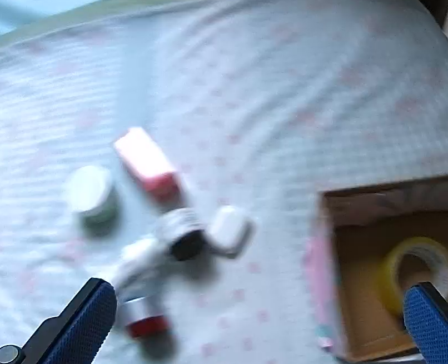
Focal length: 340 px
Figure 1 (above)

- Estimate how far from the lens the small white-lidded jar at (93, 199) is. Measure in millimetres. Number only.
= 449
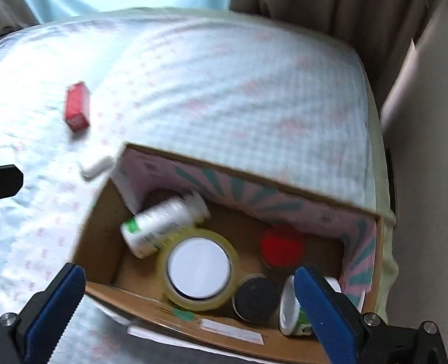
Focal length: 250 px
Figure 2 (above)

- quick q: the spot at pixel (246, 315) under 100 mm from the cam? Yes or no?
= No
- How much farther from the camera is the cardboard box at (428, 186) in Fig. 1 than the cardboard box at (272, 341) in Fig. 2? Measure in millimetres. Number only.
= 138
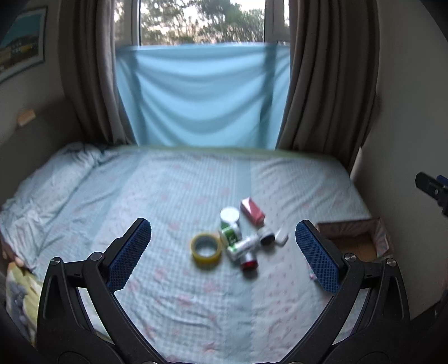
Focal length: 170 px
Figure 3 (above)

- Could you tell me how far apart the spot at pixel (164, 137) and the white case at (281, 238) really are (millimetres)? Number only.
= 1062
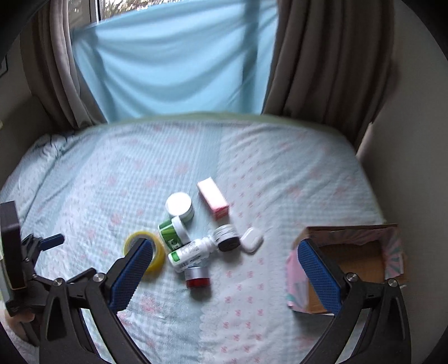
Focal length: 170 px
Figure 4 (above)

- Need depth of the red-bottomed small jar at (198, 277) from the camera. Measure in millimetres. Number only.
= 309
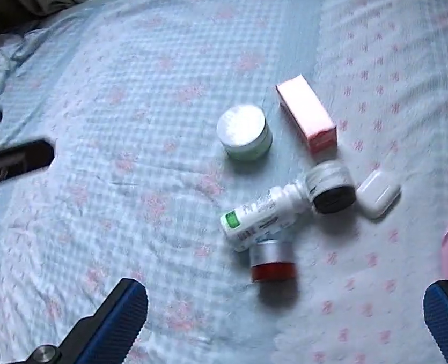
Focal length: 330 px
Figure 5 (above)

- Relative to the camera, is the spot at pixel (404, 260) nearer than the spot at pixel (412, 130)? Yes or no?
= Yes
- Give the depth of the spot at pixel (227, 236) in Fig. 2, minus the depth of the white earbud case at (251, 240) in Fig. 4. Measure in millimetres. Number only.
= -66
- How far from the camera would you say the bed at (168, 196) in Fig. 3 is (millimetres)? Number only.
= 769
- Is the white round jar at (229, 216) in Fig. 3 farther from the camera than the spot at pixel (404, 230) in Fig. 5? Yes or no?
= Yes
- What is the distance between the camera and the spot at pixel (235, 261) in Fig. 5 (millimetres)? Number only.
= 408
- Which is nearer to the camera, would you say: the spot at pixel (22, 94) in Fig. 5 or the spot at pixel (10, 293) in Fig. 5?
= spot at pixel (10, 293) in Fig. 5
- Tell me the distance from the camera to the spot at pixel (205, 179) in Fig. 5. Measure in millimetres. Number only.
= 468
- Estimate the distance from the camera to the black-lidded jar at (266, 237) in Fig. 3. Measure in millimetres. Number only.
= 540
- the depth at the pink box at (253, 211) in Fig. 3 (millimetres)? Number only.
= 634
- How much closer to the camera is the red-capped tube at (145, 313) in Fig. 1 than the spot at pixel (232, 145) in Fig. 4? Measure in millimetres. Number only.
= 210
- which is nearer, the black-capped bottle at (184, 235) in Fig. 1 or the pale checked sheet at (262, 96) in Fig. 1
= black-capped bottle
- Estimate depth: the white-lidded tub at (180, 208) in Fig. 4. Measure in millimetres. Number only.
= 412
